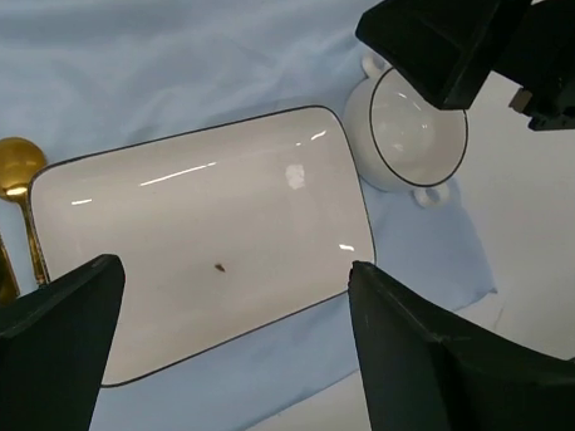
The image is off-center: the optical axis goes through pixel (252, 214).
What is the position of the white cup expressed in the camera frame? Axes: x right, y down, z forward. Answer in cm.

(14.2, -6.5, 45.2)

